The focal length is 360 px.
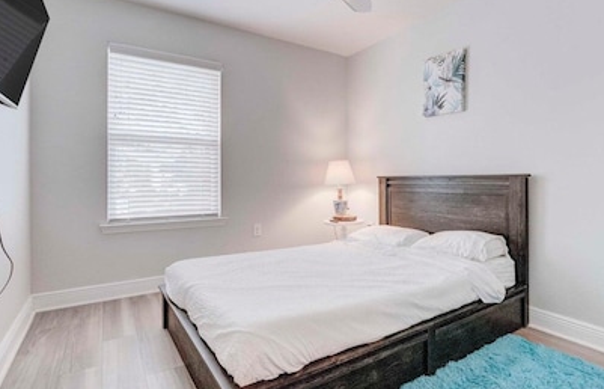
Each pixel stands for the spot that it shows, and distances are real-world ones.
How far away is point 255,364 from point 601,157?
2303 millimetres

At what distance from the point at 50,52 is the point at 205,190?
162 centimetres

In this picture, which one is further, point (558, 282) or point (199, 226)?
point (199, 226)

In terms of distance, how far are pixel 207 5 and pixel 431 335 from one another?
126 inches

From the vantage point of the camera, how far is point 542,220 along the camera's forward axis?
2.32 meters

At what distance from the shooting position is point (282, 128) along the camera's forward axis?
408cm

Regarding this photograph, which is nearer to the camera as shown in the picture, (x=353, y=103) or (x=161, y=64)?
(x=161, y=64)

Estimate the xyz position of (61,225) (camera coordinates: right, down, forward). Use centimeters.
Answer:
(-191, 25, 324)

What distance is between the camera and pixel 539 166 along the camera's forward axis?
7.64 ft

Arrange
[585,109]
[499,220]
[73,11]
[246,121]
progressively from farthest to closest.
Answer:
1. [246,121]
2. [73,11]
3. [499,220]
4. [585,109]

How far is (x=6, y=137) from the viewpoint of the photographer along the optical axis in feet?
7.94

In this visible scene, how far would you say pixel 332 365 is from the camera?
152cm

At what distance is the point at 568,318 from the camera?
218cm

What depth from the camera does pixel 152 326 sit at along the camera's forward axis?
2.75 meters

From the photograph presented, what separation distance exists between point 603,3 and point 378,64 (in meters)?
2.19

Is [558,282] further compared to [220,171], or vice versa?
[220,171]

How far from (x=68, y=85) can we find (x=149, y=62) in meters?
0.65

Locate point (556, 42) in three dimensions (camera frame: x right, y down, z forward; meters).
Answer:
(1.76, -1.04, 2.21)

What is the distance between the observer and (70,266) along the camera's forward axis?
10.7 ft

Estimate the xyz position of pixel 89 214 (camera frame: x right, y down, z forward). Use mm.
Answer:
(-1744, 170, 3329)

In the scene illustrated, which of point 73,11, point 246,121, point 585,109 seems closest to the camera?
point 585,109

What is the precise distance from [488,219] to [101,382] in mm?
2672

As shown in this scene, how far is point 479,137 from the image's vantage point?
9.06 feet
